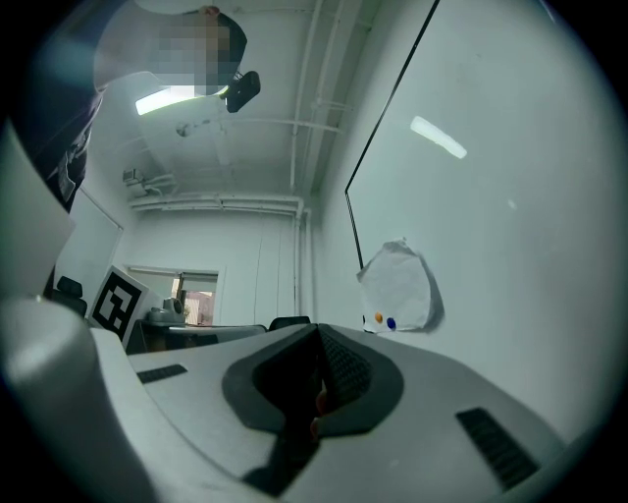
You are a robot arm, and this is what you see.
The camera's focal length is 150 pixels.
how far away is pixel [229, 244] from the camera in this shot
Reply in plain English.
About 2.17 metres.
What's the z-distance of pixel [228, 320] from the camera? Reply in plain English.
Around 1.68 metres.
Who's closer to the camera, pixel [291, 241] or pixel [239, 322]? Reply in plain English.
Pretty sure it's pixel [239, 322].
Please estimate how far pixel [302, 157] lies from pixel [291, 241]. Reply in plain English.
Close to 1.44 metres.
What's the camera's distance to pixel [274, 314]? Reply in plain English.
That's 1.86 metres.
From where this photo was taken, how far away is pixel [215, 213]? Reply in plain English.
Close to 2.33 metres.
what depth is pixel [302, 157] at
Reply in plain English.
2.29 metres.
